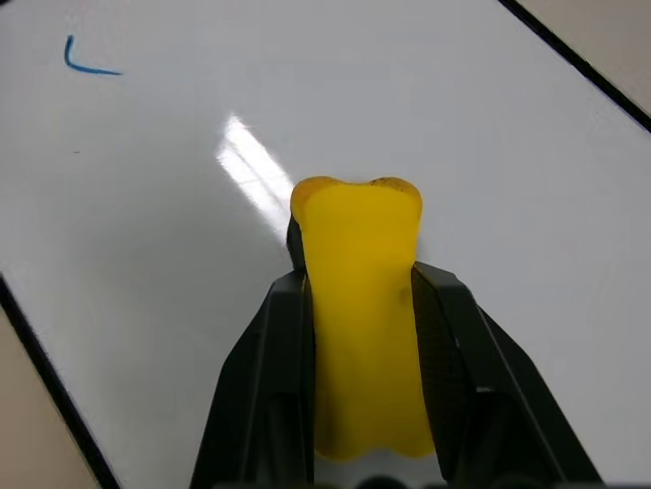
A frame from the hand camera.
> 4 cm — is the yellow eraser located at (359, 307) closer than that to the camera?
1. Yes 2. No
2.
> Looking at this photo, what's the depth of the spot at (235, 211)?
1. 13.6 cm 2. 46.8 cm 3. 7.3 cm 4. 25.2 cm
1.
> Looking at this photo, what's the depth of the spot at (177, 175)?
1. 7.4 cm 2. 13.9 cm 3. 26.2 cm 4. 3.9 cm
2.
> Could you tell me how far apart the spot at (350, 239) and the yellow eraser located at (359, 307) really are?
1.6 cm.
